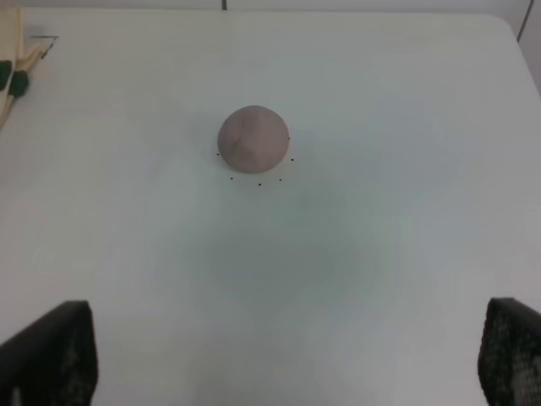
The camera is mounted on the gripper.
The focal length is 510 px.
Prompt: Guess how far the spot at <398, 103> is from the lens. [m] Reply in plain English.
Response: Relative to the camera, the spot at <398, 103> sits at a depth of 0.582 m.

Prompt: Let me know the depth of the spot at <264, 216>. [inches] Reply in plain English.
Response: In this image, the depth of the spot at <264, 216> is roughly 18.7 in.

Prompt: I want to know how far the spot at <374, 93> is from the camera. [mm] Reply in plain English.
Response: The depth of the spot at <374, 93> is 594 mm.

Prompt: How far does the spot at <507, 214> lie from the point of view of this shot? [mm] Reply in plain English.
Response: Measured from the camera, the spot at <507, 214> is 478 mm away.

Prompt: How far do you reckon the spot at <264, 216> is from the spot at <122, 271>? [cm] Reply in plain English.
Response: Straight-line distance, the spot at <264, 216> to the spot at <122, 271>: 13.2 cm.

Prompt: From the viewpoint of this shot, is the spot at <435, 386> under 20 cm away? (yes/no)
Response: no

